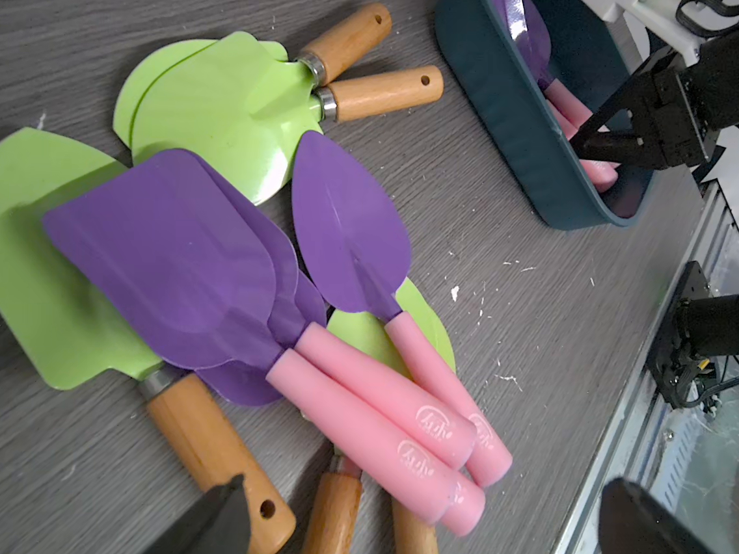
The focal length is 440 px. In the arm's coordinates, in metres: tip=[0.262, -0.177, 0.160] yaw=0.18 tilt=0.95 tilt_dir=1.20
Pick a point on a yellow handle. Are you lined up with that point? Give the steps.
Yellow handle: at (198, 431)
Going straight down, the gripper lands at: (252, 459)
Error right in the picture ≈ -0.022 m
Error up in the picture ≈ 0.012 m
Picture right, in the arm's axes = (cos(yaw), sin(yaw)) = (cos(0.18), sin(0.18)) = (0.984, 0.179)
Picture up, in the arm's axes = (-sin(yaw), cos(yaw)) = (-0.179, 0.984)
Move = error right × picture right + error up × picture up = -0.022 × (0.984, 0.179) + 0.012 × (-0.179, 0.984) = (-0.024, 0.008) m
Goal = tip + move = (0.262, -0.177) + (-0.024, 0.008) = (0.238, -0.169) m
Distance to move = √((-0.024)² + 0.008²) = 0.025 m
Lined up (within 0.02 m)? 0.025 ≥ 0.02, so no
